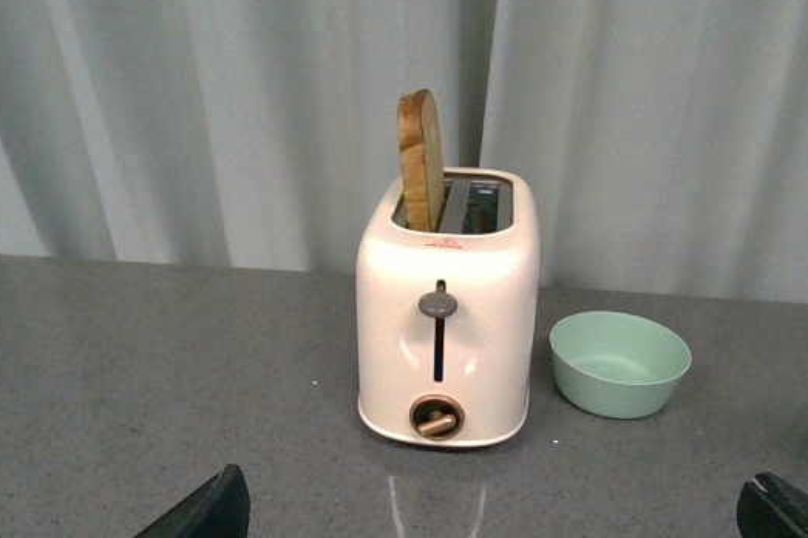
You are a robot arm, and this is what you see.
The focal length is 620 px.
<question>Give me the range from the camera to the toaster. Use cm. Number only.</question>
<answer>38.1</answer>
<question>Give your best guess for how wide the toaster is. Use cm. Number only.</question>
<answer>12.1</answer>
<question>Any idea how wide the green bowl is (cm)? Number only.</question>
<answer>11.5</answer>
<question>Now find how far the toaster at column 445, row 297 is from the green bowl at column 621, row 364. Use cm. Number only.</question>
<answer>27.0</answer>
